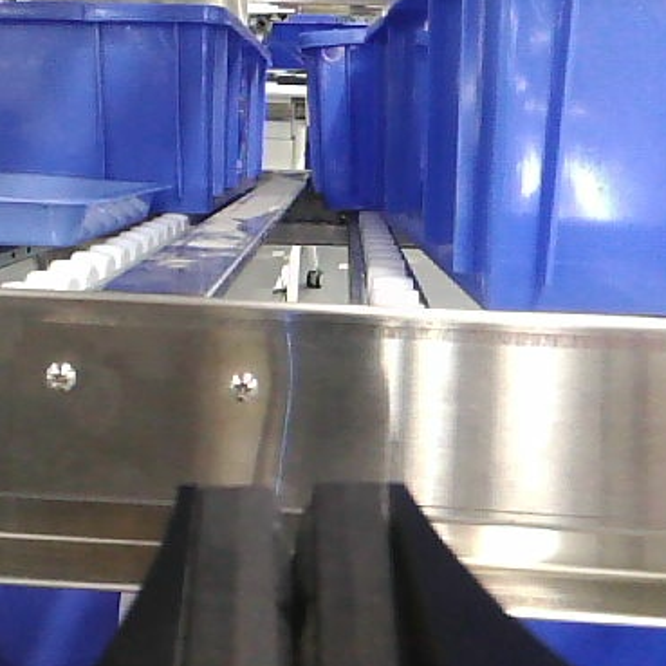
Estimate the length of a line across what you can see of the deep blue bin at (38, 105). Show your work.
Actual size ≈ 13.5 cm
Endpoints: (37, 171), (42, 2)
Size in pixels = √((42 − 37)² + (171 − 2)²) = 169 px
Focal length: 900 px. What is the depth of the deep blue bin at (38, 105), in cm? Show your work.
Distance = focal length × actual size / size in pixels = 900 × 13.5 / 169 = 71.9 cm
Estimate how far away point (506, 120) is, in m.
0.355
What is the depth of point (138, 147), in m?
0.741
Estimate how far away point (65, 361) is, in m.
0.283
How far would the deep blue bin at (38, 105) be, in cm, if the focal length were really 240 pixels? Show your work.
Distance = focal length × actual size / size in pixels = 240 × 13.5 / 169 = 19.2 cm
